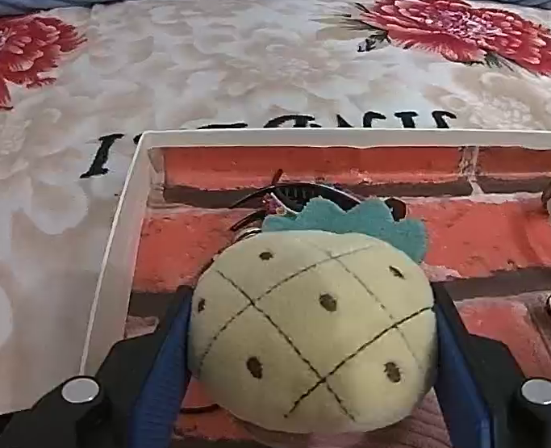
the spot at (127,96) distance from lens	38.6 cm.
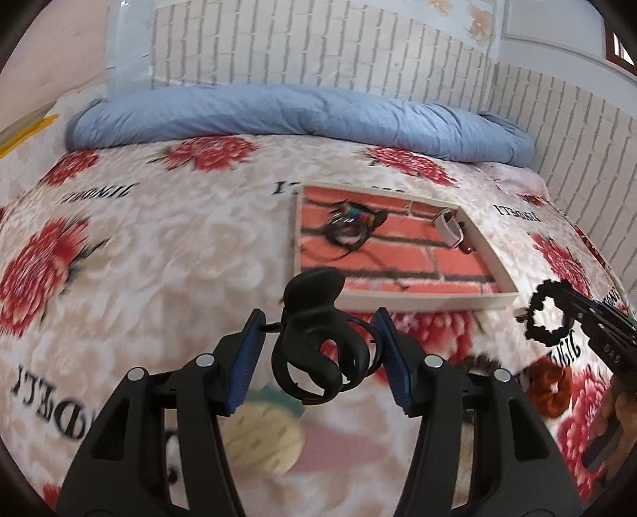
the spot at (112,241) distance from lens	27.6 cm.
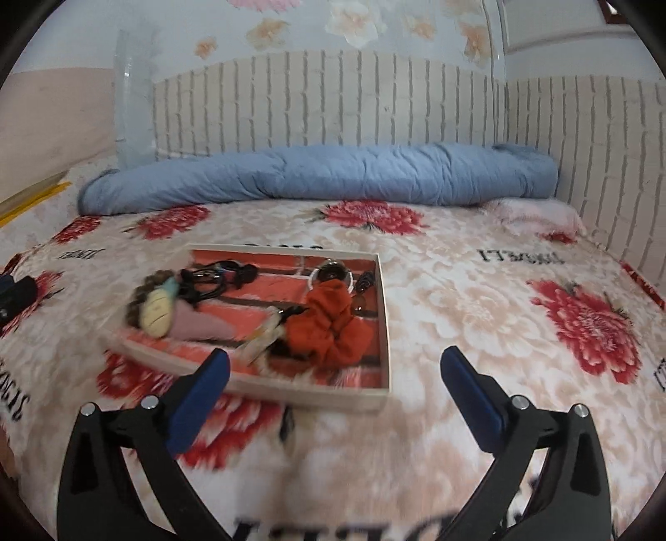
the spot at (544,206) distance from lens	61.6 cm.
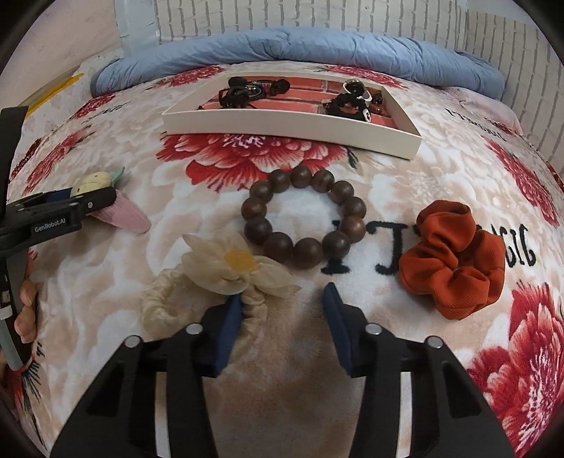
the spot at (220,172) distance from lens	19.7 cm.
